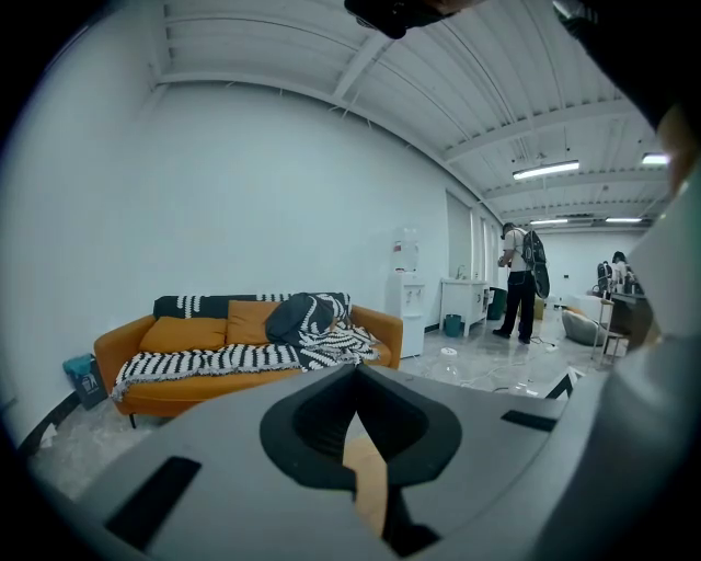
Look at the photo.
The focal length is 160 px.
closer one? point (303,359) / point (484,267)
Point (303,359)

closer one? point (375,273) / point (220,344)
Point (220,344)

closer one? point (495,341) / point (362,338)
Point (362,338)

